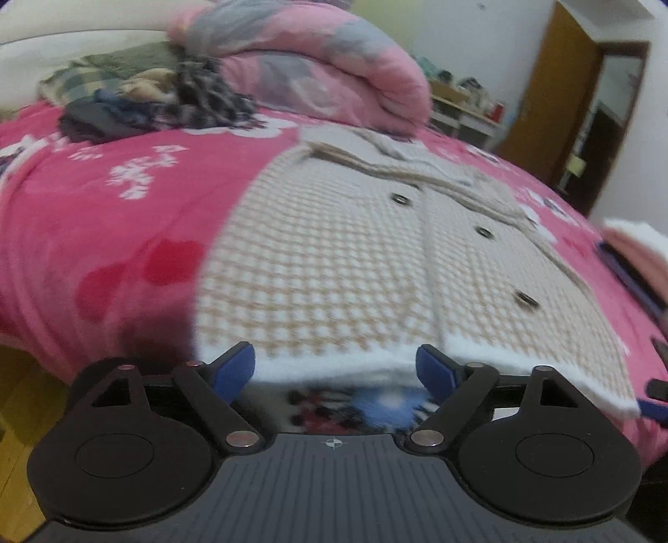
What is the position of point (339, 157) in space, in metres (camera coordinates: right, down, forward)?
(0.005, -0.164, 0.419)

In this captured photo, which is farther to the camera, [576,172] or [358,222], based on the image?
[576,172]

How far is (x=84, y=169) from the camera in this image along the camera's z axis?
0.888 ft

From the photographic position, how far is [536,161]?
2178mm

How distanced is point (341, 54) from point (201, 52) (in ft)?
1.370

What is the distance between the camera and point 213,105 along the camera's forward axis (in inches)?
18.87

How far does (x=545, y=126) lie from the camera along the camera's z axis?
195.9cm

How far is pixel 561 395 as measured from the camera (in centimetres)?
7.1

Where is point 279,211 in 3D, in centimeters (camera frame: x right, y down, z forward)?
(-5.0, -5.6, 27.4)

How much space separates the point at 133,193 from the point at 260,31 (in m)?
0.692

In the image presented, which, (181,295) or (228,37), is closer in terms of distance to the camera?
(181,295)

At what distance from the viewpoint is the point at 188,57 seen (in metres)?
0.707

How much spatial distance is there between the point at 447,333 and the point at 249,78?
2.704ft

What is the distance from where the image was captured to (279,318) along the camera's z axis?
18.3 cm

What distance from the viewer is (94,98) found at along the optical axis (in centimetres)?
39.7

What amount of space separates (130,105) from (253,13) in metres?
0.519

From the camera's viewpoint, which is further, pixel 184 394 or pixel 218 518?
pixel 184 394

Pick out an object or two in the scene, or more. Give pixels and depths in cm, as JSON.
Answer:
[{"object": "rolled pink-and-grey quilt", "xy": [309, 63], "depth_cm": 69.4}, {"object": "pink flowered bedspread", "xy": [105, 217], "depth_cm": 22.0}, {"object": "beige-and-white checked buttoned jacket", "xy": [334, 267], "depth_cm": 22.9}, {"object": "wooden door", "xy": [560, 92], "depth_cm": 176.0}]
